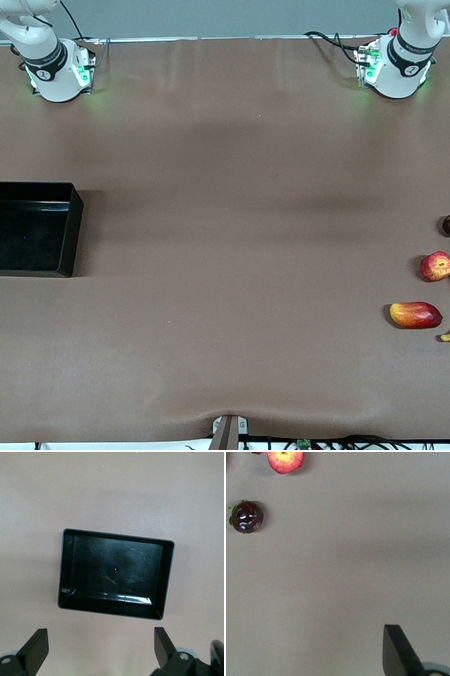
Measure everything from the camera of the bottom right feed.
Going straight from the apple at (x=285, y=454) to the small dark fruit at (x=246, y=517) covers 0.14 m.
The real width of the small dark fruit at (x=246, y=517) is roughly 0.06 m.
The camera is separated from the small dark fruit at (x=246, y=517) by 0.59 m.
